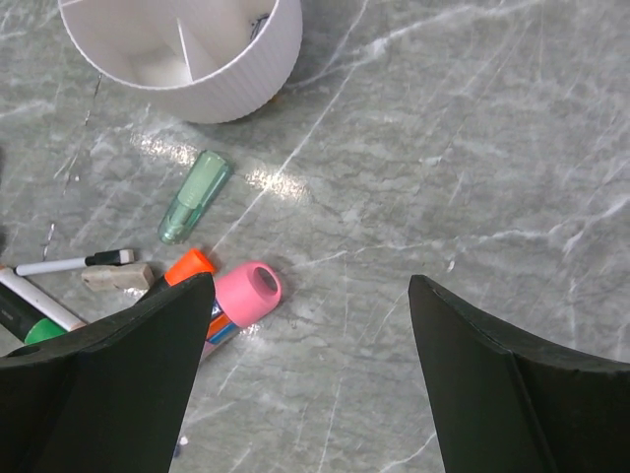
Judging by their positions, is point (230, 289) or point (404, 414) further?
point (404, 414)

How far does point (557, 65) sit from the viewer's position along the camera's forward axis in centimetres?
29.9

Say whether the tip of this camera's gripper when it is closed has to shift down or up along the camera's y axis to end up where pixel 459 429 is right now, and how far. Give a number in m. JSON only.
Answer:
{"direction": "down", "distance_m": 0.029}

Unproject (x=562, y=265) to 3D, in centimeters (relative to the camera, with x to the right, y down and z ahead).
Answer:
(18.3, 2.4, 29.3)

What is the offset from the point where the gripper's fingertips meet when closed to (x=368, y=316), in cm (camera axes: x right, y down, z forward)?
(4.2, 4.7, 15.9)

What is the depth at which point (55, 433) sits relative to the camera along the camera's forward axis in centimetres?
6.5

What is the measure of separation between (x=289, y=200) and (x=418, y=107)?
0.419 ft

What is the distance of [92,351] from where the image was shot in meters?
0.07

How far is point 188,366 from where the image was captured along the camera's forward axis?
0.12 meters

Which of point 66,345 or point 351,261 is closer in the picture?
point 66,345

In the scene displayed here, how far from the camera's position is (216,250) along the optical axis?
0.33m

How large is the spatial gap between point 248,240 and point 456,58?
0.732 ft

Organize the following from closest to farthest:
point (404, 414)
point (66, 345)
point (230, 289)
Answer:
1. point (66, 345)
2. point (230, 289)
3. point (404, 414)

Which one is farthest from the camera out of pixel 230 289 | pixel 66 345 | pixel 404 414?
pixel 404 414

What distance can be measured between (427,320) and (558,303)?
0.23 m

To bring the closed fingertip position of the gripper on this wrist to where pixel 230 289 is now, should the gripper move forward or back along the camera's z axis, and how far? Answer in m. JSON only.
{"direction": "forward", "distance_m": 0.131}

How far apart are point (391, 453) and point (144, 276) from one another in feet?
0.79

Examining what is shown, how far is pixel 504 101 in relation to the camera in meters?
0.30

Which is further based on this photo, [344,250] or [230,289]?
[344,250]

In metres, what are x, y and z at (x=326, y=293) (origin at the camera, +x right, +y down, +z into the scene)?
(0.003, 0.047, 0.313)

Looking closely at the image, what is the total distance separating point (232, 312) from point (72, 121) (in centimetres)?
23.4

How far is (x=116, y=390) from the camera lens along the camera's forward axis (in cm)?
8.1

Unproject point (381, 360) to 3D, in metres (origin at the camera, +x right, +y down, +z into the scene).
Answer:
(0.047, 0.099, 0.306)

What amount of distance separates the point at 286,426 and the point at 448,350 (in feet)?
0.83

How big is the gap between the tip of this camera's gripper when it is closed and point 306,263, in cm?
16.7

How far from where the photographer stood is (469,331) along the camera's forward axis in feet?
0.29

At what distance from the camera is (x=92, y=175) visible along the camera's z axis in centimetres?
34.0
